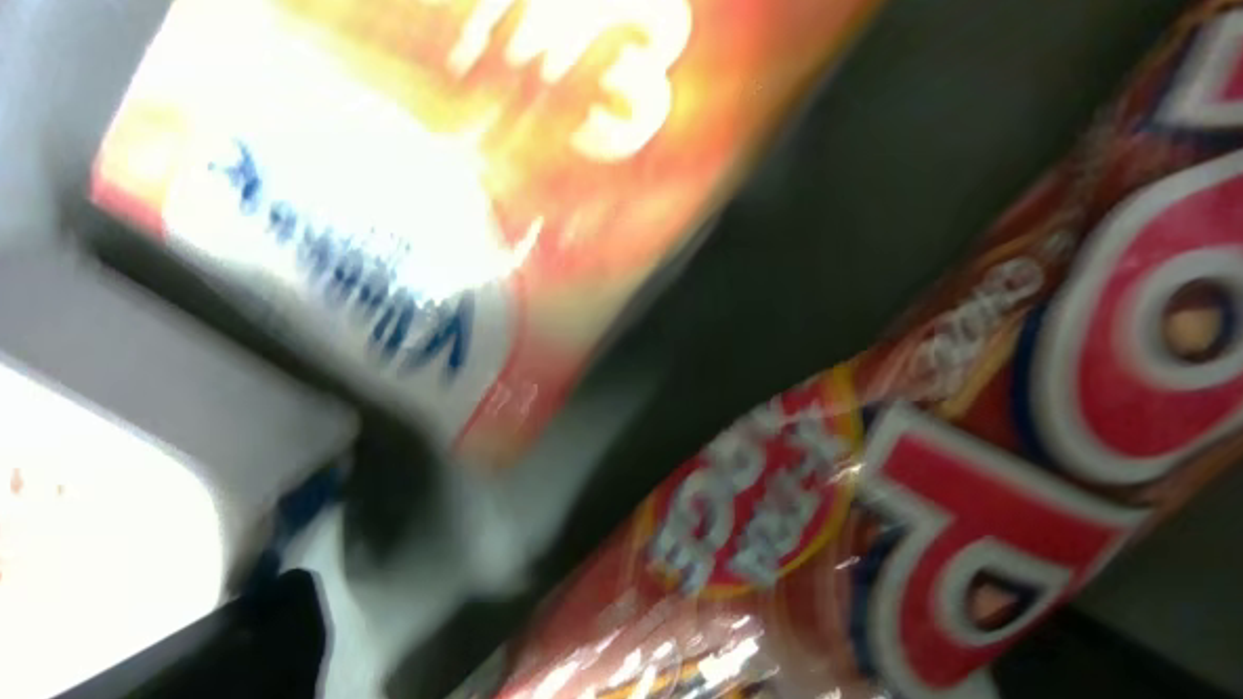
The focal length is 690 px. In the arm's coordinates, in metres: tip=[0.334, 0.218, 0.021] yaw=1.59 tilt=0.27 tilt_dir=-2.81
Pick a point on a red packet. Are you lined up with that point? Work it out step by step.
Red packet: at (891, 519)
Going straight down, the gripper lands at: (663, 617)
Offset right in the picture ≈ 0.025 m
Offset up in the picture ≈ 0.023 m
Picture right, in the arm's axes = (cos(yaw), sin(yaw)) = (cos(1.59), sin(1.59)) = (-0.019, 1.000)
Picture up, in the arm's axes = (-sin(yaw), cos(yaw)) = (-1.000, -0.019)
Move = offset right * picture right + offset up * picture up = 0.025 * (-0.019, 1.000) + 0.023 * (-1.000, -0.019) = (-0.023, 0.025) m
New position = tip + move = (0.334, 0.218) + (-0.023, 0.025) = (0.311, 0.243) m
Distance to move = sqrt((-0.023)^2 + 0.025^2) = 0.034 m
Lined up (within 0.02 m)? 0.034 >= 0.02, so no
